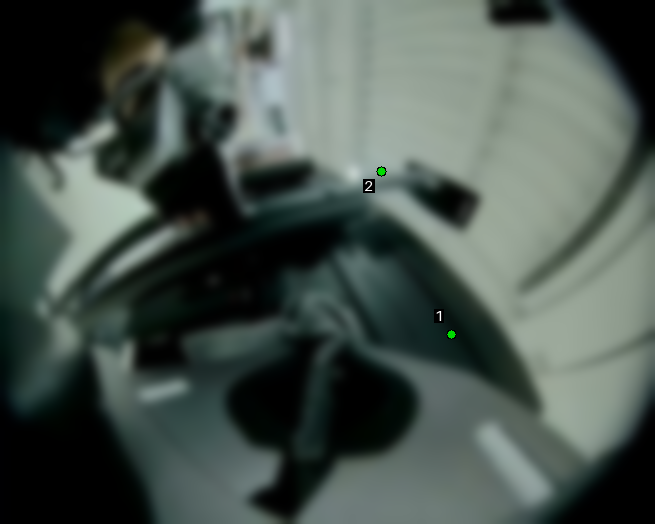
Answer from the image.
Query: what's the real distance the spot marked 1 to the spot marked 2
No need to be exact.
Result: 2.4 m
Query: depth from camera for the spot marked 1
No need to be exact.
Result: 0.2 m
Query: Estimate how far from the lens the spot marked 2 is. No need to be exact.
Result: 2.0 m
